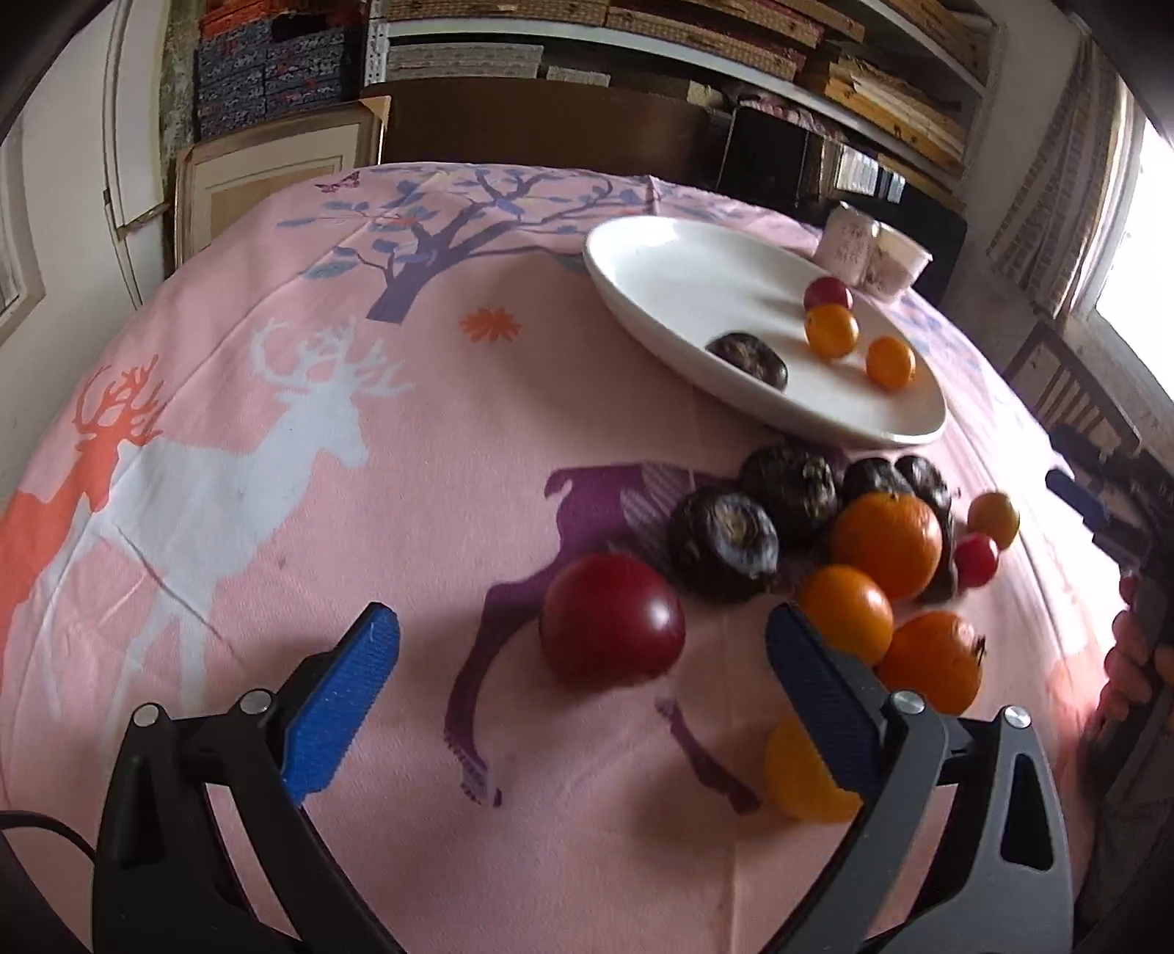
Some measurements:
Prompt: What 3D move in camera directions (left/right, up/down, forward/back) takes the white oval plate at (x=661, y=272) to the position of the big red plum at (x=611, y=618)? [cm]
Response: 4.9 cm to the left, then 17.9 cm down, then 18.5 cm back.

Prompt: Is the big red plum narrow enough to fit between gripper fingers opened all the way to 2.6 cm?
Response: No.

